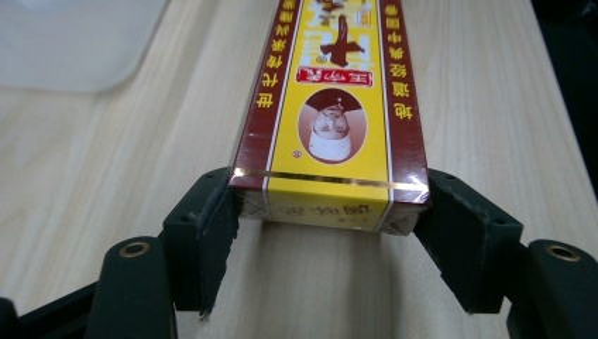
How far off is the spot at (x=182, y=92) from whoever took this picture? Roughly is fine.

The spot at (x=182, y=92) sits about 0.15 metres away.

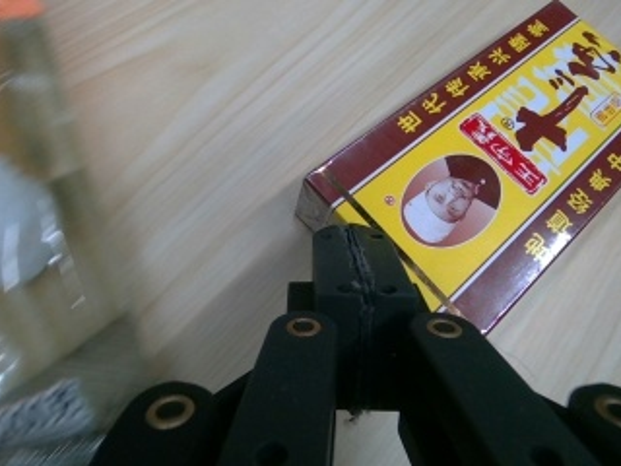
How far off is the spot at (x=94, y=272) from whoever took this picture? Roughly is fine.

The spot at (x=94, y=272) sits about 0.11 metres away.

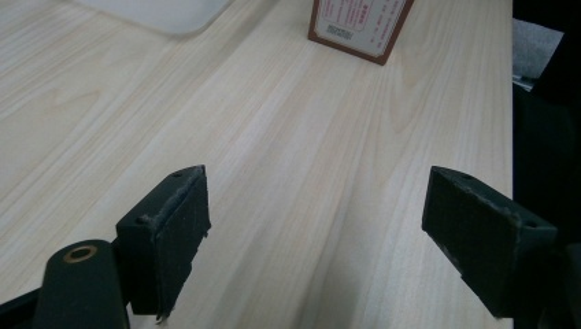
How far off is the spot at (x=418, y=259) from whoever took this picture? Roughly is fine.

The spot at (x=418, y=259) sits about 0.14 metres away.

